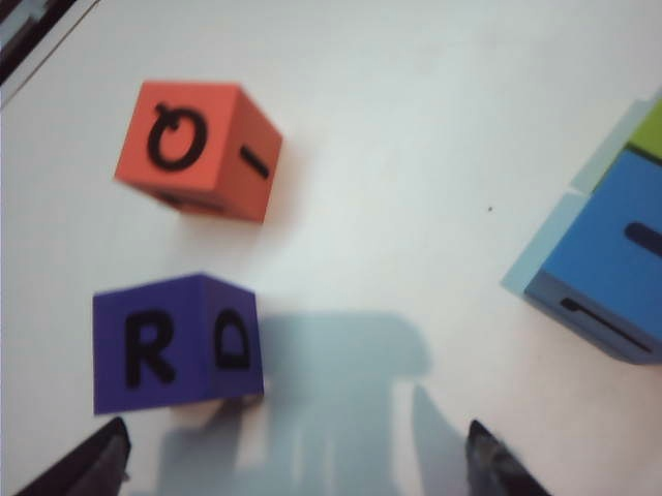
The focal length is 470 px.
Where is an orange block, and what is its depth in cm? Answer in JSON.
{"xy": [201, 149], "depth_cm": 20.1}
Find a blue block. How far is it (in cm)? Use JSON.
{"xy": [598, 281], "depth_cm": 15.2}
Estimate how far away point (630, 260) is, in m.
0.15
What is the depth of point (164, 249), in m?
0.25
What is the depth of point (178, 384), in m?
0.18
